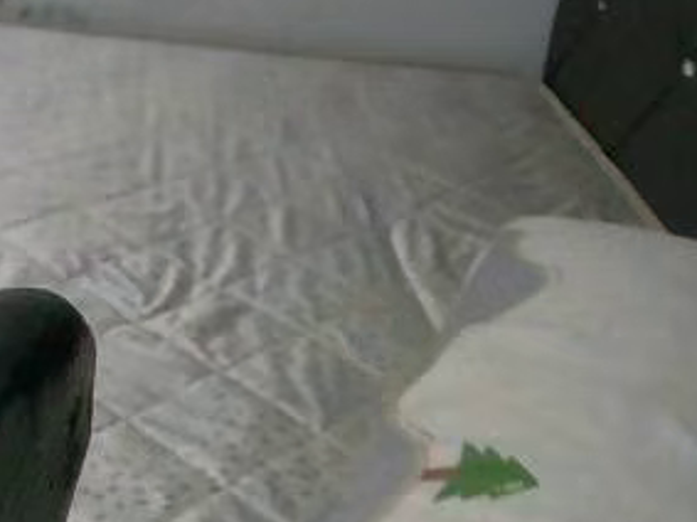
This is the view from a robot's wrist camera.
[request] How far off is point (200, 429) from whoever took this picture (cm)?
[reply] It's 70.4 cm away.
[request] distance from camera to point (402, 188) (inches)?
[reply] I'd estimate 43.4 in.
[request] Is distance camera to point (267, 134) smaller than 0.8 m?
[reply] No.
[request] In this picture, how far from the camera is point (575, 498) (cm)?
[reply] 46.2 cm from the camera.
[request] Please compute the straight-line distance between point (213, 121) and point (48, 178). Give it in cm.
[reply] Estimated: 24.6 cm.
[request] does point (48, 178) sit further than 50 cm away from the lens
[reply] Yes.
